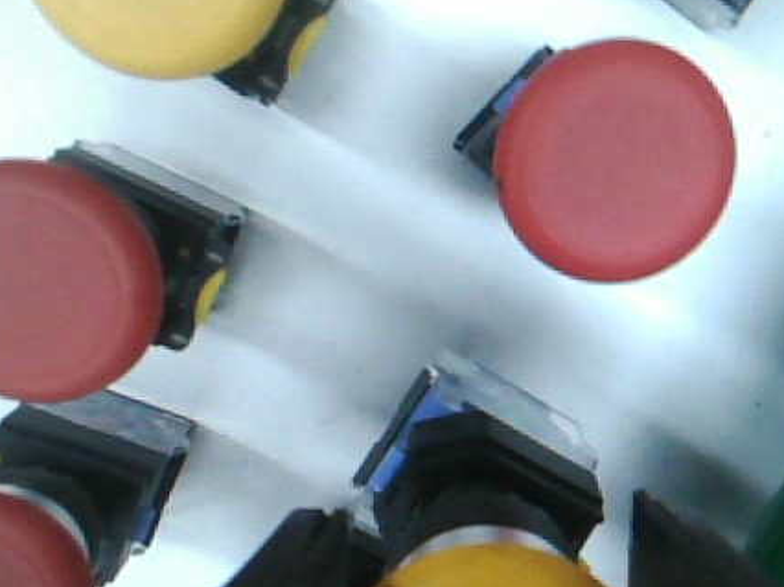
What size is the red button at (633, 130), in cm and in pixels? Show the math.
Actual size ~ 3.7 cm
Edge pixels: (552, 266), (678, 56)
Size in the image = sqrt((678 - 552)**2 + (266 - 56)**2) = 245 px
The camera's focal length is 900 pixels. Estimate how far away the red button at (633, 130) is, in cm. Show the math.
Distance = focal length * actual size / size in the image = 900 * 3.7 / 245 = 13.6 cm
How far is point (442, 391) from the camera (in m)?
0.161
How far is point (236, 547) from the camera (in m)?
0.232
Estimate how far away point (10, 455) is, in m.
0.181
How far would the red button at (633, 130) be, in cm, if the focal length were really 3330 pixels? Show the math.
Distance = focal length * actual size / size in the image = 3330 * 3.7 / 245 = 50.3 cm
